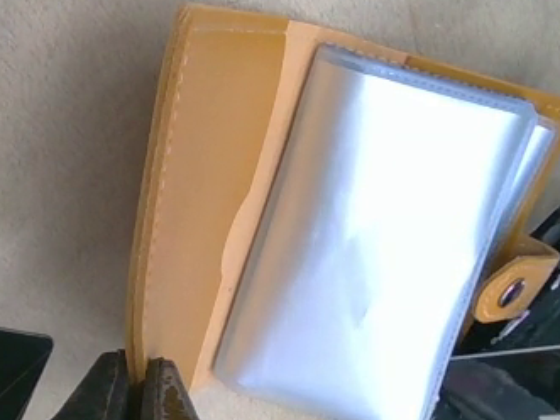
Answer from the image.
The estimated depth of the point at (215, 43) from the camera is one hundred forty-six millimetres.
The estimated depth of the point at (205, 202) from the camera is one hundred sixty-four millimetres.
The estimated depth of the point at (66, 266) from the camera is one hundred seventy-four millimetres.
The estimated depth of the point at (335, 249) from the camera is one hundred eighty-two millimetres.
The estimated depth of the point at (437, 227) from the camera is one hundred eighty millimetres.
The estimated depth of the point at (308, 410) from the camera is one hundred ninety-nine millimetres.
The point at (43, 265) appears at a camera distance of one hundred seventy-one millimetres.
